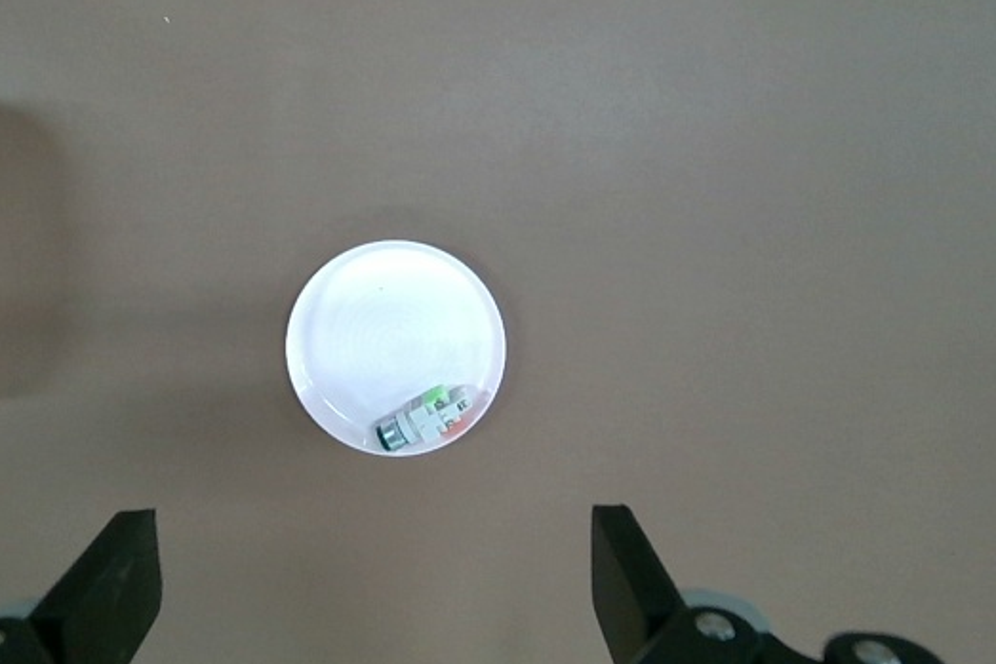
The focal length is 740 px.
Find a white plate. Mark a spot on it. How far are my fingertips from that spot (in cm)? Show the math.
Where the fingertips would meet: pixel (374, 522), depth ≈ 16.4 cm
White plate: pixel (395, 318), depth ≈ 62.9 cm
Ahead = object depth - fingertip depth = 62.9 - 16.4 = 46.5 cm
Right of the fingertips ≈ -1.3 cm
Down from the fingertips ≈ -0.5 cm
Straight-line distance = sqrt(ahead^2 + right^2 + down^2) = sqrt(46.5^2 + (-1.3)^2 + (-0.5)^2) = 46.5 cm
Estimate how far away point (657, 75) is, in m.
0.609
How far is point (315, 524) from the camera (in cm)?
65.0
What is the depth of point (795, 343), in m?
0.628
